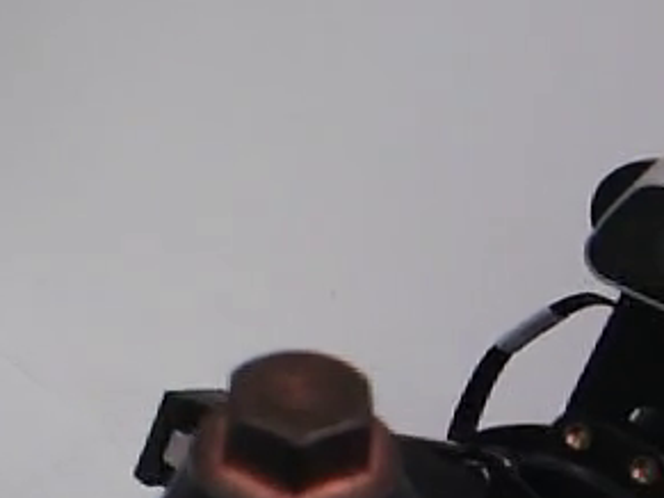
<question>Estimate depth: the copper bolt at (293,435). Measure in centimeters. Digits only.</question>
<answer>9.6</answer>
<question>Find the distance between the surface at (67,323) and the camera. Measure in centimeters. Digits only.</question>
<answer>80.3</answer>
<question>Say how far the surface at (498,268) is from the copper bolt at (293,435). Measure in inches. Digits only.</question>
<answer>24.2</answer>
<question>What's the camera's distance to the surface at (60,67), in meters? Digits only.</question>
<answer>0.770</answer>
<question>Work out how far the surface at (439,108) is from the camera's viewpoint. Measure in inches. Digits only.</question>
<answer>27.3</answer>
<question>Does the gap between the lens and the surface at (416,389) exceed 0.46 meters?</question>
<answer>Yes</answer>
